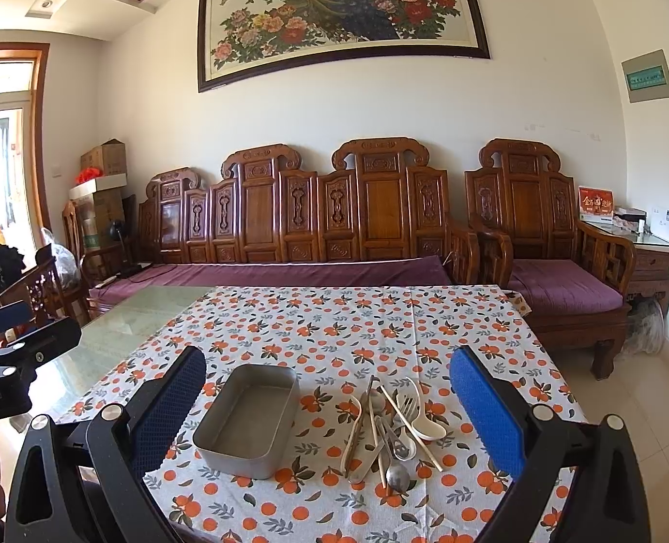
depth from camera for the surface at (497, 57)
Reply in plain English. About 118.0 centimetres.
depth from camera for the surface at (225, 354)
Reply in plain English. About 64.2 centimetres.
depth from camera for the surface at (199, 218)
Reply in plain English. About 177.4 centimetres.
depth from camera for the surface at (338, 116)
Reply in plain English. About 150.3 centimetres.
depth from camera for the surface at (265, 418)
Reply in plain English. About 44.9 centimetres.
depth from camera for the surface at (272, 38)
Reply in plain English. About 137.5 centimetres.
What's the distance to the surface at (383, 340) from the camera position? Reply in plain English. About 65.9 centimetres from the camera.
